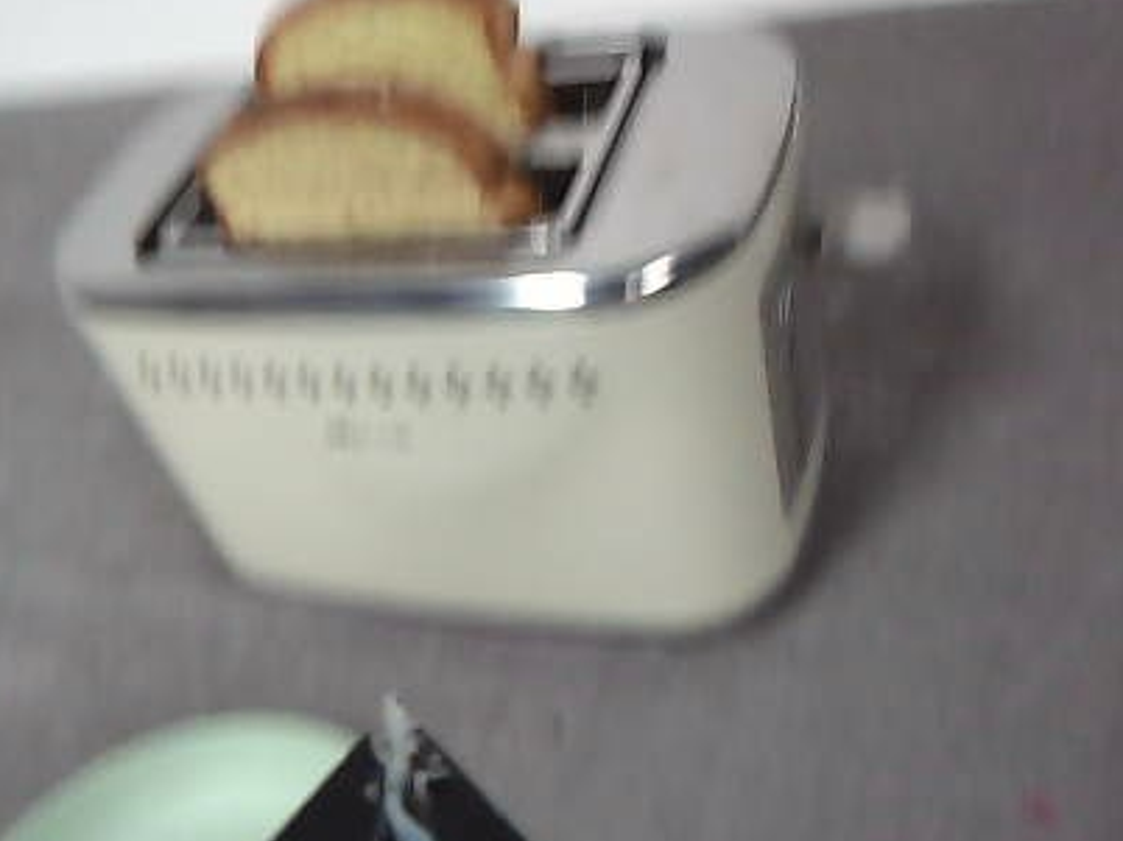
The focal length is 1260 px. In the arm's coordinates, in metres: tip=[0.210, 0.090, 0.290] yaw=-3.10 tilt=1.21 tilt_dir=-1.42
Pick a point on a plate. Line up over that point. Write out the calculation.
Plate: at (155, 836)
Spot straight below the gripper: below the picture
Error right in the picture ≈ -0.163 m
Error up in the picture ≈ 0.186 m
Picture right, in the arm's axes = (cos(yaw), sin(yaw)) = (cos(-3.10), sin(-3.10)) = (-0.999, -0.042)
Picture up, in the arm's axes = (-sin(yaw), cos(yaw)) = (0.042, -0.999)
Move = error right * picture right + error up * picture up = -0.163 * (-0.999, -0.042) + 0.186 * (0.042, -0.999) = (0.171, -0.179) m
New position = tip + move = (0.210, 0.090) + (0.171, -0.179) = (0.381, -0.089) m
Length of the move = sqrt(0.171^2 + (-0.179)^2) = 0.248 m
Lined up to begin with (within 0.02 m)? 0.248 >= 0.02, so no
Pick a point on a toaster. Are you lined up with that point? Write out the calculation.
Toaster: at (487, 456)
Spot straight below the gripper: below the picture
Error right in the picture ≈ -0.011 m
Error up in the picture ≈ 0.236 m
Picture right, in the arm's axes = (cos(yaw), sin(yaw)) = (cos(-3.10), sin(-3.10)) = (-0.999, -0.042)
Picture up, in the arm's axes = (-sin(yaw), cos(yaw)) = (0.042, -0.999)
Move = error right * picture right + error up * picture up = -0.011 * (-0.999, -0.042) + 0.236 * (0.042, -0.999) = (0.021, -0.235) m
New position = tip + move = (0.210, 0.090) + (0.021, -0.235) = (0.231, -0.145) m
Length of the move = sqrt(0.021^2 + (-0.235)^2) = 0.236 m
Lined up (within 0.02 m)? 0.236 >= 0.02, so no
